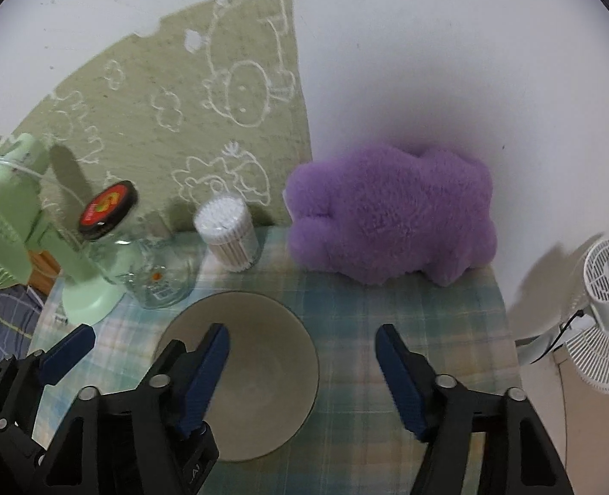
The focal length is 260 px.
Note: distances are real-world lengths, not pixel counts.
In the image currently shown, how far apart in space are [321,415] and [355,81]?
292mm

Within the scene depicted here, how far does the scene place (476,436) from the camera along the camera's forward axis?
146mm

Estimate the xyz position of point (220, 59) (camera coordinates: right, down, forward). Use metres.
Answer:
(-0.076, -0.175, 0.190)

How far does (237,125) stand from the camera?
9.65 inches

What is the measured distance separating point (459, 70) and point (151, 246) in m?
0.337

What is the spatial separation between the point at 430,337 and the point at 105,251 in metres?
0.318

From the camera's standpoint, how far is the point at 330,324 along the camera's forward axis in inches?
9.50

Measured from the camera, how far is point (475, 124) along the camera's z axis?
0.213m

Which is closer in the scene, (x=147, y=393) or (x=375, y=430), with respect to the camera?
(x=147, y=393)

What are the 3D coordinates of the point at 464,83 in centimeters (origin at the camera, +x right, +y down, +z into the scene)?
(15.4, -15.9, 18.2)

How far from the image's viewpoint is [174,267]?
0.256 m

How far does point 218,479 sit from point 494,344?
0.284m

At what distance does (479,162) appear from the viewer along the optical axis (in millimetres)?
226

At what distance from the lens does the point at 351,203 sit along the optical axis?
0.754 ft

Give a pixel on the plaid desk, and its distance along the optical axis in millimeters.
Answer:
(390, 310), 242 millimeters

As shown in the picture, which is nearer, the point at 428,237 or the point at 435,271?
the point at 428,237

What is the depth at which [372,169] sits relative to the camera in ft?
0.715

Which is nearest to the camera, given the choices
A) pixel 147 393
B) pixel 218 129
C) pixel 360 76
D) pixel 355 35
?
pixel 147 393
